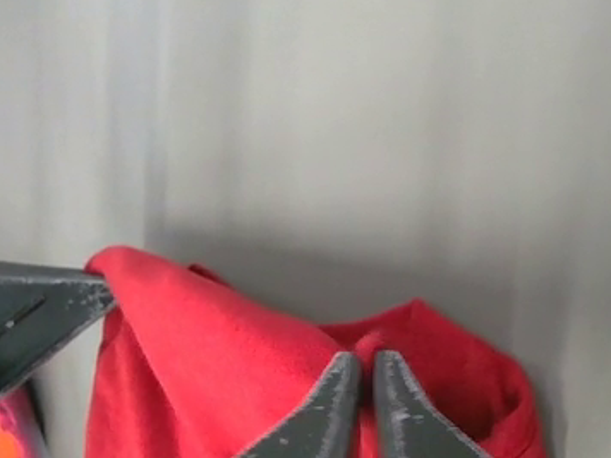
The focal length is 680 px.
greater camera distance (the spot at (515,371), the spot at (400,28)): the spot at (400,28)
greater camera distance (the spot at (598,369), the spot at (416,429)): the spot at (598,369)
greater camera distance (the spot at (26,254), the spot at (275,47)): the spot at (26,254)
